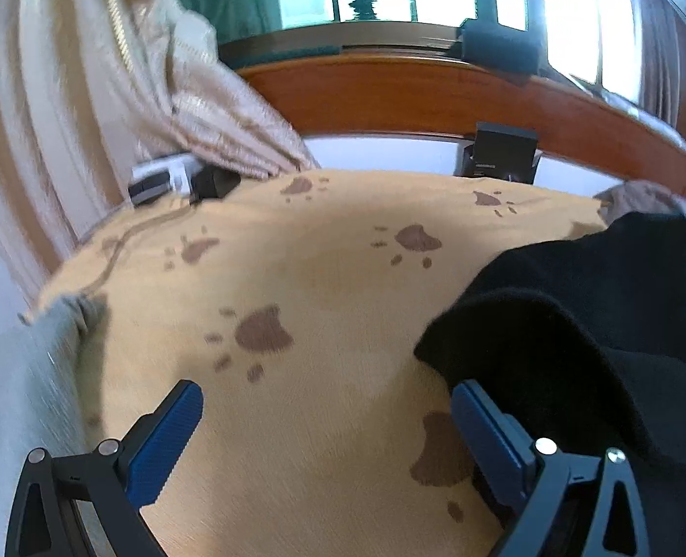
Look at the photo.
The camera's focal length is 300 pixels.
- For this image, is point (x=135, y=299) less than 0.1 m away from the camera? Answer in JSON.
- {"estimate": false}
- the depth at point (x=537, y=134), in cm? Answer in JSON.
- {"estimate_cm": 31.7}
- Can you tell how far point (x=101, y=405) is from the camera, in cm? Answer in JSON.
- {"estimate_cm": 14.6}
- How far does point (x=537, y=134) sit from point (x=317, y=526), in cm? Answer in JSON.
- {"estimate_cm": 47.2}
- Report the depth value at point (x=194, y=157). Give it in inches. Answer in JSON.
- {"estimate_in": 14.0}
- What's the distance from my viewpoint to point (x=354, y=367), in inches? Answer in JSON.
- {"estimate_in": 6.8}
